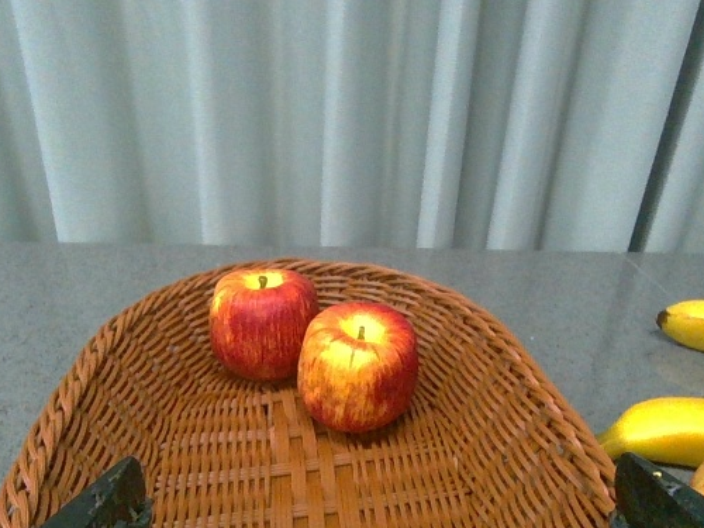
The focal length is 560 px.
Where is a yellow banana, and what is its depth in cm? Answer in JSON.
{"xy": [677, 431], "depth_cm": 31.2}
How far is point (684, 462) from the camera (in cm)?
31.6
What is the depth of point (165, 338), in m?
0.356
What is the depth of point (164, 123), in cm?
60.4
